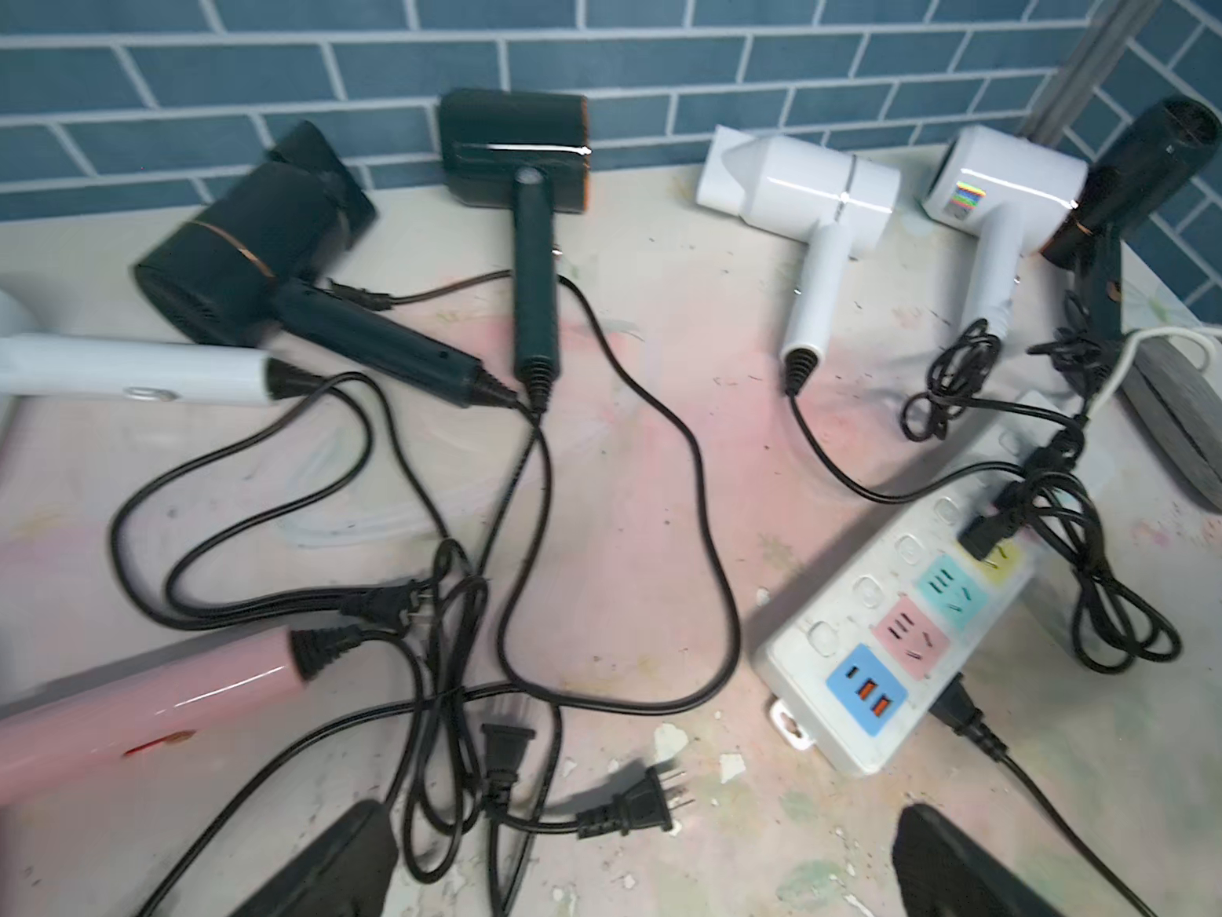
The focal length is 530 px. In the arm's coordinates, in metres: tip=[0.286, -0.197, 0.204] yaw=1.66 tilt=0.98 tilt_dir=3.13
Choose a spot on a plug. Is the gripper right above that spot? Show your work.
Plug: pixel (643, 806)
Spot straight below the gripper: (587, 810)
Error right in the picture ≈ 0.027 m
Error up in the picture ≈ 0.001 m
Picture right, in the arm's axes = (cos(yaw), sin(yaw)) = (cos(1.66), sin(1.66)) = (-0.089, 0.996)
Picture up, in the arm's axes = (-sin(yaw), cos(yaw)) = (-0.996, -0.089)
Move = error right × picture right + error up × picture up = 0.027 × (-0.089, 0.996) + 0.001 × (-0.996, -0.089) = (-0.003, 0.027) m
Target = tip + move = (0.286, -0.197) + (-0.003, 0.027) = (0.283, -0.170) m
Length of the move = √((-0.003)² + 0.027²) = 0.027 m
Lined up (within 0.02 m)? 0.027 ≥ 0.02, so no
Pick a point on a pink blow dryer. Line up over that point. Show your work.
Pink blow dryer: pixel (178, 698)
Spot straight below the gripper: (587, 810)
Error right in the picture ≈ -0.182 m
Error up in the picture ≈ 0.040 m
Picture right, in the arm's axes = (cos(yaw), sin(yaw)) = (cos(1.66), sin(1.66)) = (-0.089, 0.996)
Picture up, in the arm's axes = (-sin(yaw), cos(yaw)) = (-0.996, -0.089)
Move = error right × picture right + error up × picture up = -0.182 × (-0.089, 0.996) + 0.040 × (-0.996, -0.089) = (-0.024, -0.185) m
Target = tip + move = (0.286, -0.197) + (-0.024, -0.185) = (0.262, -0.382) m
Length of the move = √((-0.024)² + (-0.185)²) = 0.187 m
Lined up to begin with (within 0.02 m)? 0.187 ≥ 0.02, so no
